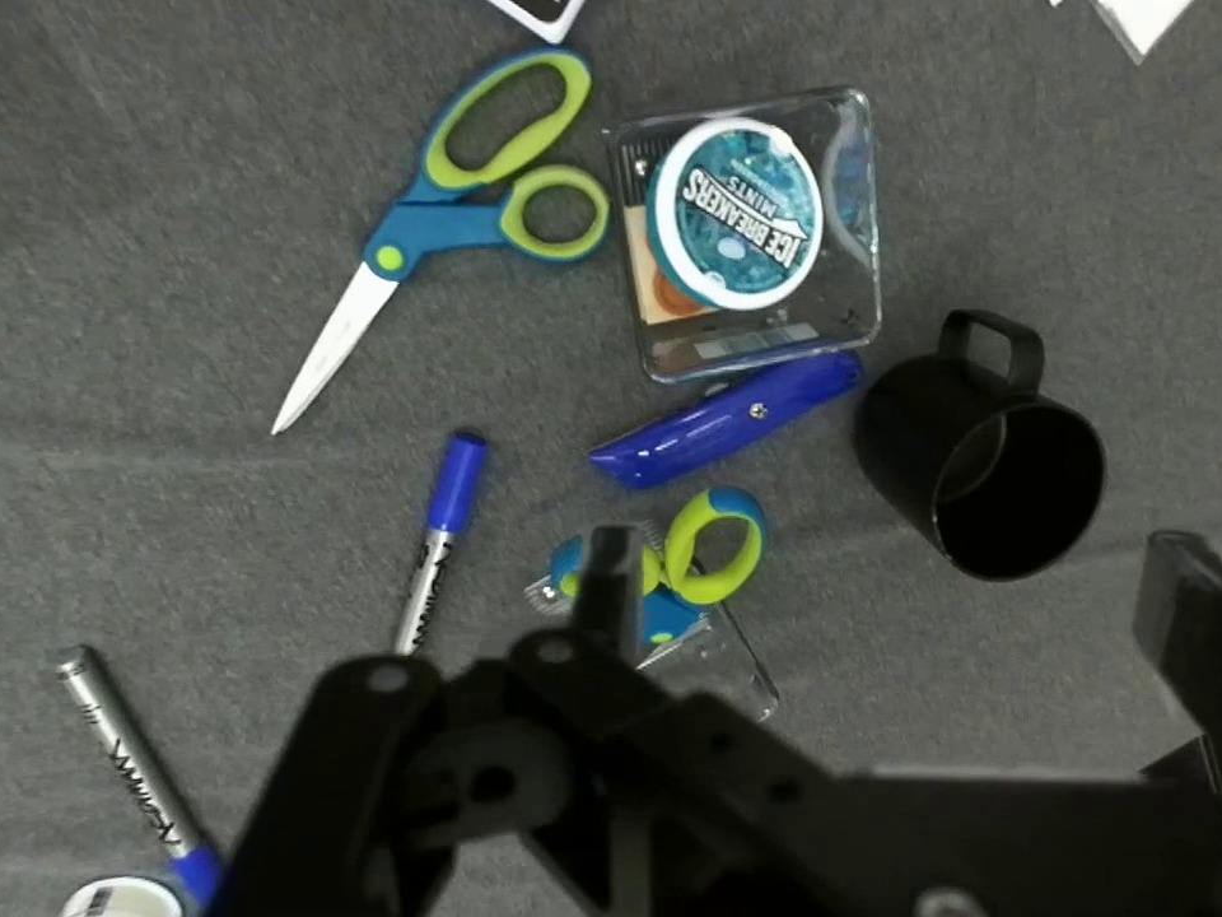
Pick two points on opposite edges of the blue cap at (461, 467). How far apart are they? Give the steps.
Real span: about 4.8 cm
Edges: (442, 530), (472, 434)
Span in the image = sqrt((472 - 442)^2 + (530 - 434)^2) = 101 px
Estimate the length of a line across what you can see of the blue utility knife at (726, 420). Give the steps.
Real span: about 13.4 cm
Edges: (611, 474), (858, 359)
Span in the image = sqrt((858 - 611)^2 + (474 - 359)^2) = 272 px
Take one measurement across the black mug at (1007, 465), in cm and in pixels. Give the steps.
Real span: about 11.4 cm
Edges: (909, 359), (1076, 540)
Span in the image = sqrt((1076 - 909)^2 + (540 - 359)^2) = 246 px
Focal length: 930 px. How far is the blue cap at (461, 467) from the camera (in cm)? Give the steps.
Depth = focal length * real span / span in the image = 930 * 4.8 / 101 = 44.2 cm
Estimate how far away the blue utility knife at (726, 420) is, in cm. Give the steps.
Depth = focal length * real span / span in the image = 930 * 13.4 / 272 = 45.8 cm
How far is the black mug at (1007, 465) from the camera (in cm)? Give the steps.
Depth = focal length * real span / span in the image = 930 * 11.4 / 246 = 43.1 cm
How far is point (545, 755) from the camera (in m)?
0.114
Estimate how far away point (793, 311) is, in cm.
40.9
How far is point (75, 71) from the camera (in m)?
0.351
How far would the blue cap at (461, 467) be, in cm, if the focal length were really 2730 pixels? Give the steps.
Depth = focal length * real span / span in the image = 2730 * 4.8 / 101 = 129.7 cm
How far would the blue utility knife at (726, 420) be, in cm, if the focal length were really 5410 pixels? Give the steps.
Depth = focal length * real span / span in the image = 5410 * 13.4 / 272 = 266.5 cm
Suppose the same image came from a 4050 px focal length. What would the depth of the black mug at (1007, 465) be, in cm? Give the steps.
Depth = focal length * real span / span in the image = 4050 * 11.4 / 246 = 187.7 cm
